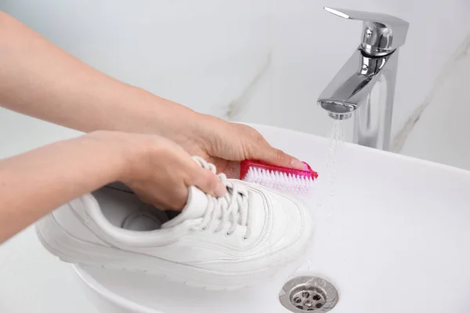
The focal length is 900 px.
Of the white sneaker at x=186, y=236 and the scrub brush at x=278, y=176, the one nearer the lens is the white sneaker.
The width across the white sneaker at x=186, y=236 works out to 12 cm.
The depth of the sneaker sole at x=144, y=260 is 85 cm.
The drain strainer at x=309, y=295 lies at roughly 94 cm from the camera.
